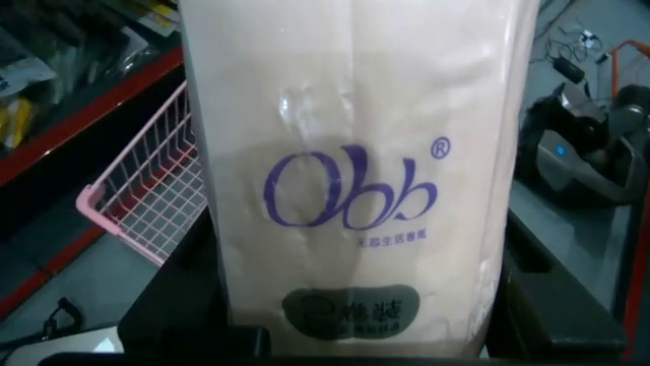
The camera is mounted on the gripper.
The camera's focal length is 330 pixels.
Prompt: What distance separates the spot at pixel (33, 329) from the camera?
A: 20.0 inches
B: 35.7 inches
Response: B

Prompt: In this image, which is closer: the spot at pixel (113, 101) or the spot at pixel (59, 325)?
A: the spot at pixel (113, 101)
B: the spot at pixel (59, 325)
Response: A

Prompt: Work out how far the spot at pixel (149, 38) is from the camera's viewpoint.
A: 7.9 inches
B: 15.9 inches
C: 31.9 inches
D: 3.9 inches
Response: C

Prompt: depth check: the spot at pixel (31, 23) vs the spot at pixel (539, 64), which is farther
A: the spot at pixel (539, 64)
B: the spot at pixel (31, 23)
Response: A

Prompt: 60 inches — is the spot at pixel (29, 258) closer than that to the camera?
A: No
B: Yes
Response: B

